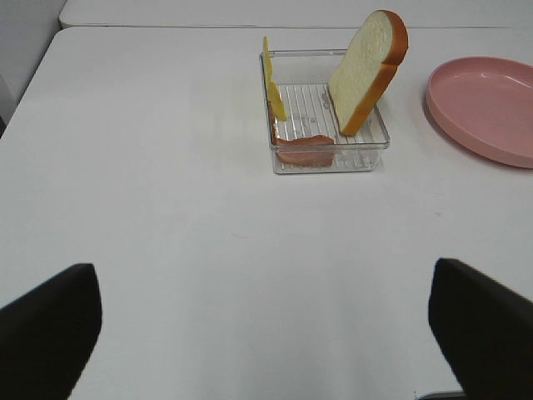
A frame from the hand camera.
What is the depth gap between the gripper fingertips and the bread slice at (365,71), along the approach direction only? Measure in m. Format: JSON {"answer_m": 0.395}
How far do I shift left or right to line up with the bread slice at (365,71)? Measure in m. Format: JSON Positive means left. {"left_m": -0.123}
